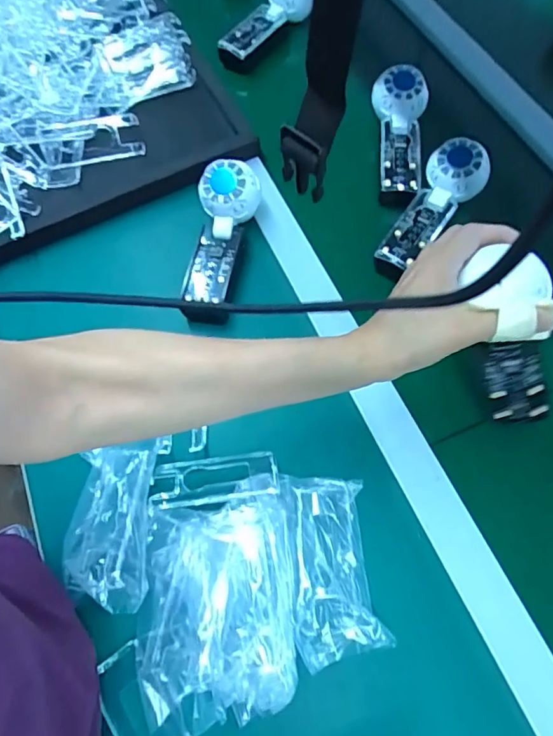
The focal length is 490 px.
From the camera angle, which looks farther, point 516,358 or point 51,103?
point 51,103

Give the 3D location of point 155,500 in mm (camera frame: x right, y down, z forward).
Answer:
(-99, 109, 410)

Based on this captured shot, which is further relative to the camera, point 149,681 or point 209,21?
point 209,21

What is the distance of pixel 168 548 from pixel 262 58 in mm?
627

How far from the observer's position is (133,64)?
24.78 inches

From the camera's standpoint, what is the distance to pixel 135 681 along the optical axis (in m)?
0.373

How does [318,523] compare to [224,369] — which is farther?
[318,523]

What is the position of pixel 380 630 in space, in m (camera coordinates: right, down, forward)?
(0.084, 0.211, 0.398)

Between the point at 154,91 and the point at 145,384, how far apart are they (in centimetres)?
49.4

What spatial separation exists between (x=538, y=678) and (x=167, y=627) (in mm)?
286

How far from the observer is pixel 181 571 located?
0.394m

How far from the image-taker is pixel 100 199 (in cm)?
55.4

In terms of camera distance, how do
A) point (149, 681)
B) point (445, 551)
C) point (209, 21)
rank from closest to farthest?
1. point (149, 681)
2. point (445, 551)
3. point (209, 21)

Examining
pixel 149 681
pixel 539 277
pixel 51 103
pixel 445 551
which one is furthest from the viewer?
pixel 51 103

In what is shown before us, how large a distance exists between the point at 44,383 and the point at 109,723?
265 millimetres

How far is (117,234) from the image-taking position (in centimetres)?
57.1

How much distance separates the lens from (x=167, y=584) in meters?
0.391

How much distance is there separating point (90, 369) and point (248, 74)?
0.573 meters

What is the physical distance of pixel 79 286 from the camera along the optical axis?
58.7 centimetres

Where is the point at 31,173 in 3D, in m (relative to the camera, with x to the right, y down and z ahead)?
(-0.284, -0.226, 0.575)

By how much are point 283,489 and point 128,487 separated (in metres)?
0.132

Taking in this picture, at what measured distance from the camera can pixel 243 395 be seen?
306 millimetres

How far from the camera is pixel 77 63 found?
1.995 feet
